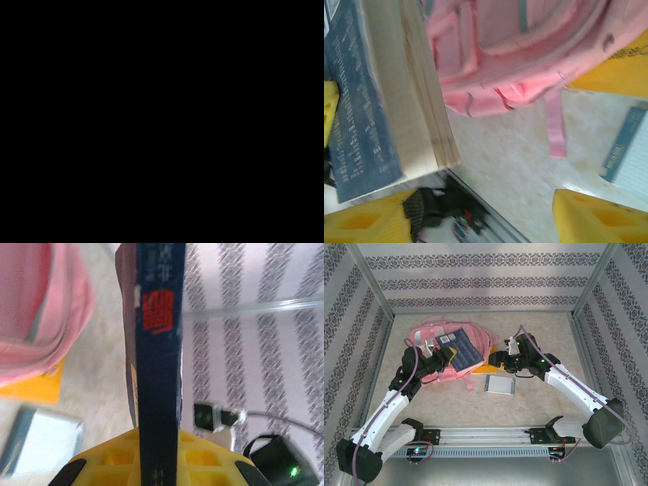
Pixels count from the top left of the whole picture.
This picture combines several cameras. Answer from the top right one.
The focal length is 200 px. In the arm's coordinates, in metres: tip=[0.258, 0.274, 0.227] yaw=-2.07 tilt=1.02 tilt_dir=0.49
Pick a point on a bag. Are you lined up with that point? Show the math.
Bag: at (526, 45)
Where the gripper would land if lowered vertically: (639, 158)
Gap right in the picture ≈ -0.074 m
Gap up in the picture ≈ 0.127 m
Picture right, in the arm's axes = (cos(yaw), sin(yaw)) = (cos(-2.07), sin(-2.07)) = (-0.479, -0.878)
Picture up, in the arm's axes = (-sin(yaw), cos(yaw)) = (0.878, -0.479)
Move = gap right × picture right + gap up × picture up = -0.074 × (-0.479, -0.878) + 0.127 × (0.878, -0.479) = (0.147, 0.004) m
Target = tip + move = (0.258, 0.274) + (0.147, 0.004) = (0.405, 0.278) m
Length of the move = √(0.147² + 0.004²) = 0.147 m
Lined up (within 0.02 m)? 0.147 ≥ 0.02, so no
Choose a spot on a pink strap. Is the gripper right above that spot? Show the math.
Pink strap: at (554, 126)
Where the gripper would land if lowered vertically: (639, 158)
Gap right in the picture ≈ -0.112 m
Gap up in the picture ≈ 0.038 m
Picture right, in the arm's axes = (cos(yaw), sin(yaw)) = (cos(-2.07), sin(-2.07)) = (-0.479, -0.878)
Picture up, in the arm's axes = (-sin(yaw), cos(yaw)) = (0.878, -0.479)
Move = gap right × picture right + gap up × picture up = -0.112 × (-0.479, -0.878) + 0.038 × (0.878, -0.479) = (0.087, 0.080) m
Target = tip + move = (0.258, 0.274) + (0.087, 0.080) = (0.345, 0.354) m
Length of the move = √(0.087² + 0.080²) = 0.118 m
Lined up (within 0.02 m)? 0.118 ≥ 0.02, so no
